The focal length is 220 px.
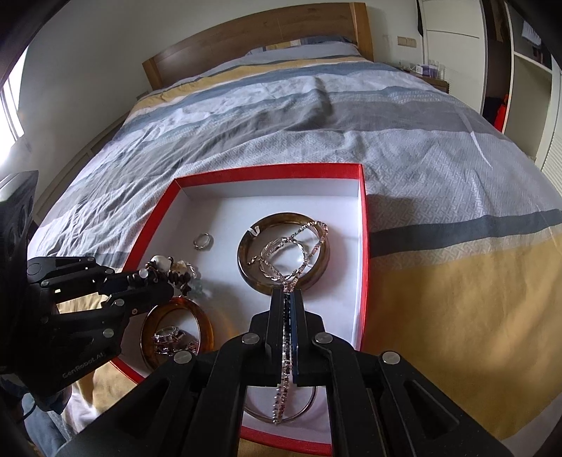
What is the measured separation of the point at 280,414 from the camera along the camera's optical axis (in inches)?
4.05

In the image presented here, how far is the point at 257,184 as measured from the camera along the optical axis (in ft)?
0.688

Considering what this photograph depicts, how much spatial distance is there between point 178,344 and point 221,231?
0.114 meters

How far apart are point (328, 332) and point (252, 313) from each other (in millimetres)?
58

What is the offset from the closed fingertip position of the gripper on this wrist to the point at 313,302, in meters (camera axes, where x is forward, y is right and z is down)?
(0.020, 0.018, 0.008)

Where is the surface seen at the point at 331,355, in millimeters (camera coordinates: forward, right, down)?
(69, 16, 41)

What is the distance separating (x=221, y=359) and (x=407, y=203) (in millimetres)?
188

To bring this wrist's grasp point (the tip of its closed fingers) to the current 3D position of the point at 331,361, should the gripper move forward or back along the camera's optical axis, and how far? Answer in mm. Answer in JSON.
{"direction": "back", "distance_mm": 63}

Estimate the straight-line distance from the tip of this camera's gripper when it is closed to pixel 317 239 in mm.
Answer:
66

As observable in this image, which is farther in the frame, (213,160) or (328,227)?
(213,160)

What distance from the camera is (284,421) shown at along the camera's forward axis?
0.103 metres

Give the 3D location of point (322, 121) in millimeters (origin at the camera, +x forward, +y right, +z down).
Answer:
(305, 58, -189)

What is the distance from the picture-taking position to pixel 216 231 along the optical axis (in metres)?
0.210

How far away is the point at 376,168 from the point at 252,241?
0.493 ft

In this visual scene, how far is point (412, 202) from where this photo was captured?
6.80 inches

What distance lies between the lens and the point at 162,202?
20.8 centimetres

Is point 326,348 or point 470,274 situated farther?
point 470,274

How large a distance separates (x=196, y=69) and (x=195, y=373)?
1.968 metres

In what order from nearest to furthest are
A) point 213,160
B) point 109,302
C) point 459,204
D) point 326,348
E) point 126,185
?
point 326,348, point 109,302, point 459,204, point 213,160, point 126,185

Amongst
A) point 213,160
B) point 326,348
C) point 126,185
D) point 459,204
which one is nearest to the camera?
point 326,348

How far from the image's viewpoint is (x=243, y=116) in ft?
1.333

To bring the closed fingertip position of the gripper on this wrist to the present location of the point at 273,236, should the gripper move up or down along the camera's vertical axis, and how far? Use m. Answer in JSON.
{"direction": "up", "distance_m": 0.040}

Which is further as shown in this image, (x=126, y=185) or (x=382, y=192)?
(x=126, y=185)

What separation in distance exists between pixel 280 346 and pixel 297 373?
15 millimetres

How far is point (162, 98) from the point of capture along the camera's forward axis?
3.463 feet

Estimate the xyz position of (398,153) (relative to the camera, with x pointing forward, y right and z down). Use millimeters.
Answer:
(220, 135, -104)

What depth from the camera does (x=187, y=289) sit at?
0.558 ft
